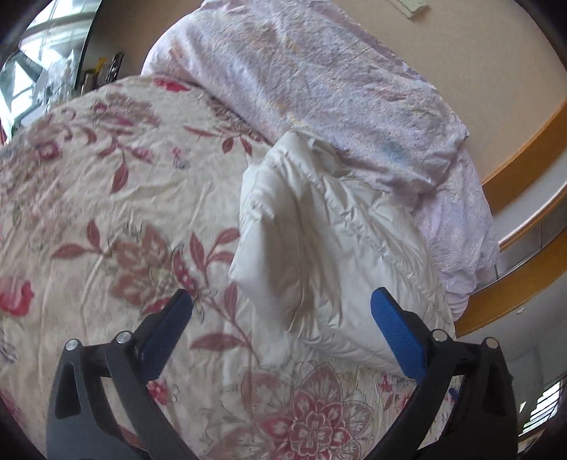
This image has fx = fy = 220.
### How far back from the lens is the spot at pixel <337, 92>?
318 mm

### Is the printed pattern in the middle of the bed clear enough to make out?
Yes, the printed pattern is clear enough to make out.

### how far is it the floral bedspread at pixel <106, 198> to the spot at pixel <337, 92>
372 mm

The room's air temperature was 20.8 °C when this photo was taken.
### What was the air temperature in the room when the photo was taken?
The air temperature in the room was 20.8 °C.

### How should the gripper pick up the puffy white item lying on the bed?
Pinch a loose fold gently and lift slowly

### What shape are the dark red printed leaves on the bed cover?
Pointed ovals

